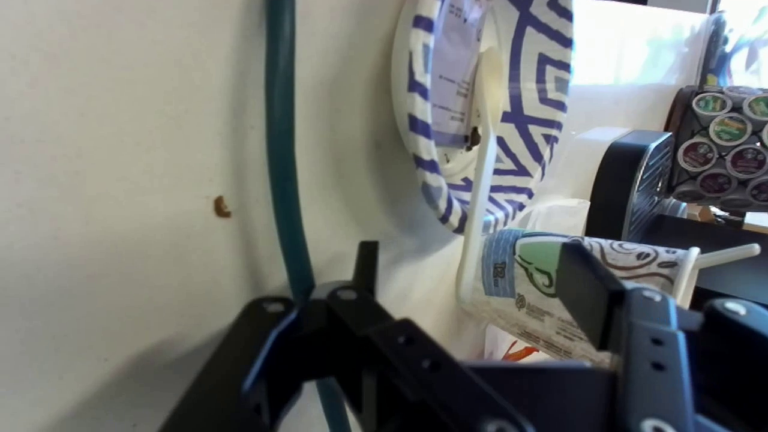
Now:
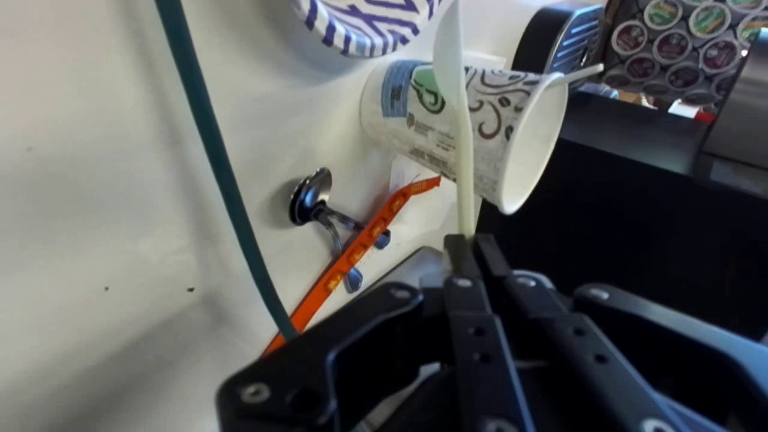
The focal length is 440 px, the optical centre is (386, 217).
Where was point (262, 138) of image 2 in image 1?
hidden
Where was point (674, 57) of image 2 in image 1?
[753, 172]
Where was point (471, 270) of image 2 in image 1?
on the gripper
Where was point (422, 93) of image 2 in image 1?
[531, 272]
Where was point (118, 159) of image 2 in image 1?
hidden
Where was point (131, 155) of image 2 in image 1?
hidden
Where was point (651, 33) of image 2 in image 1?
[722, 149]
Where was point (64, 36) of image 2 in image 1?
[185, 295]
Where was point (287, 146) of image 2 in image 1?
hidden
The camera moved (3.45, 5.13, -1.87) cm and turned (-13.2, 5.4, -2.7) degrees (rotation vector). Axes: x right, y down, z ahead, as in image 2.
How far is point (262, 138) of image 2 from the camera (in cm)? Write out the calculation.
In image 1: hidden, so can't triangulate
Estimated depth ≈ 23.7 cm
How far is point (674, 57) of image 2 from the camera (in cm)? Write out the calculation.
In image 1: (753, 172)
Lens distortion: small
Corrected for the turn = (753, 172) rotated by (13.2, -5.4, 2.7) degrees = (706, 89)
Shift in x = 706 − 674 = 32 px
Pixels from centre = 706 − 386 = 320 px
Depth = (focal length × move right − pixels from centre × move ahead) ÷ shift = (440 × 3.45 − 320 × (-1.87)) ÷ 32 = (1518 − (-598.4)) ÷ 32 = 2116.4 ÷ 32 = 66.1 cm
